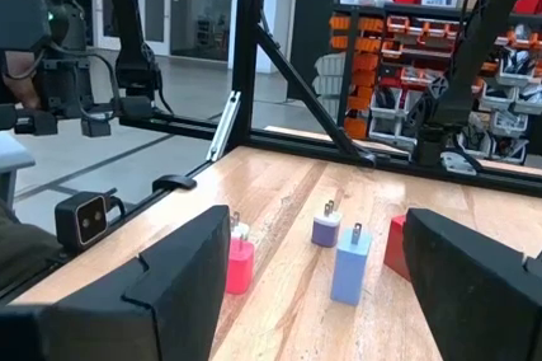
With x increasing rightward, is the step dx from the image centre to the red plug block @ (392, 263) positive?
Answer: Yes.
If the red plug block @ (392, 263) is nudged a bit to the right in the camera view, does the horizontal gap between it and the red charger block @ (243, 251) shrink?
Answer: No.
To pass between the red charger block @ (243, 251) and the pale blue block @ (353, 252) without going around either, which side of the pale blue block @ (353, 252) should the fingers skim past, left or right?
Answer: Left.
